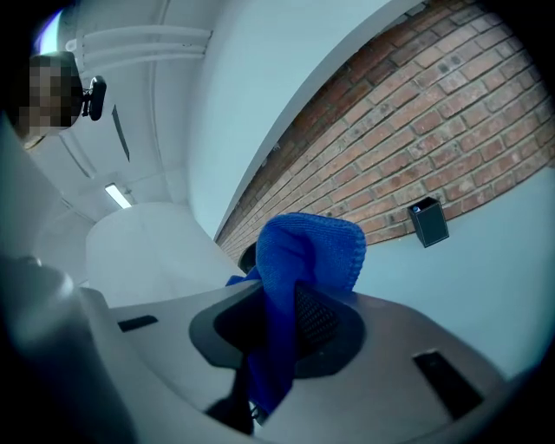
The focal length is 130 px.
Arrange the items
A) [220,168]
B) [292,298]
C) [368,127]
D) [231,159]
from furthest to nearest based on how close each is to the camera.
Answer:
[220,168]
[231,159]
[368,127]
[292,298]

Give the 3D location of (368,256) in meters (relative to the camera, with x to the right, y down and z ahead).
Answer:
(0.367, 0.158, 0.467)

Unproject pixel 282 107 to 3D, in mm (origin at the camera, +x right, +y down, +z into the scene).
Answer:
(14, -454, 443)

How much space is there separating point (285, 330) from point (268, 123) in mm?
686

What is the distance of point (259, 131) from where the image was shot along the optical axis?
1.906 feet

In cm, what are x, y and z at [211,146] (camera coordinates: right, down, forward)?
(-63.6, -66.6, 106.5)

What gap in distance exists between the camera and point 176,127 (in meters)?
1.53

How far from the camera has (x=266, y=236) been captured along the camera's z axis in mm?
99

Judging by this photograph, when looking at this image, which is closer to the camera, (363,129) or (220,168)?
(363,129)

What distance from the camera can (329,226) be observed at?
3.23 inches

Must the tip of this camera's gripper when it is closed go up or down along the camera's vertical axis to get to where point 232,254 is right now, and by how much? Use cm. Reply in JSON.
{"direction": "down", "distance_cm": 62.0}

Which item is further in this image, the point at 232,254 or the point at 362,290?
the point at 232,254

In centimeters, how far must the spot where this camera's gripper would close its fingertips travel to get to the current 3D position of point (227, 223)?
188.0

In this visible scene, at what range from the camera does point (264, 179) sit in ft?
2.94

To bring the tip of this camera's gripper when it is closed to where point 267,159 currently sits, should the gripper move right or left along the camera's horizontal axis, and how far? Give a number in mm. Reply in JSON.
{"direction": "left", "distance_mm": 67}

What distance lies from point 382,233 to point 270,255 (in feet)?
1.93

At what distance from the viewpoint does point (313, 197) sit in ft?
2.21

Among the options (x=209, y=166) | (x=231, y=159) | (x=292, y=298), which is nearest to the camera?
(x=292, y=298)

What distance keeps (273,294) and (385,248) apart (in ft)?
1.82

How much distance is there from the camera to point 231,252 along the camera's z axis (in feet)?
7.52

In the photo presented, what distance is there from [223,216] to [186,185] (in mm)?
2482

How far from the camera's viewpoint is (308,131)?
0.55m

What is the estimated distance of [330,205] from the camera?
2.015 feet

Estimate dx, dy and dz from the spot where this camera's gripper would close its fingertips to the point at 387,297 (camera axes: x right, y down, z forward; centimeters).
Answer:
(28.0, 14.7, 13.8)

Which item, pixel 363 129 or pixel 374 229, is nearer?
pixel 363 129

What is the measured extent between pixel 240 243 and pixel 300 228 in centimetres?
175.8

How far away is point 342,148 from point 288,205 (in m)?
0.45
